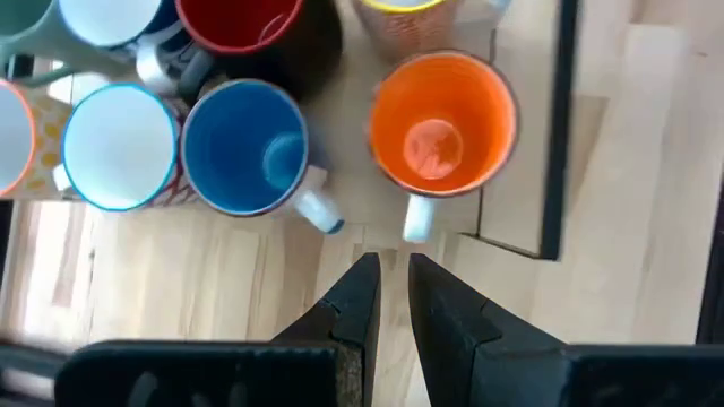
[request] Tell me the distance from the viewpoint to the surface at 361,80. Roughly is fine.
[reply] Approximately 319mm
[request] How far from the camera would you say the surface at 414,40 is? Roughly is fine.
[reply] Approximately 247mm
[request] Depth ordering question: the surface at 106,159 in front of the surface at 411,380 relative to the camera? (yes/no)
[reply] Yes
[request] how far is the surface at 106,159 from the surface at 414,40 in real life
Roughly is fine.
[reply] Approximately 217mm
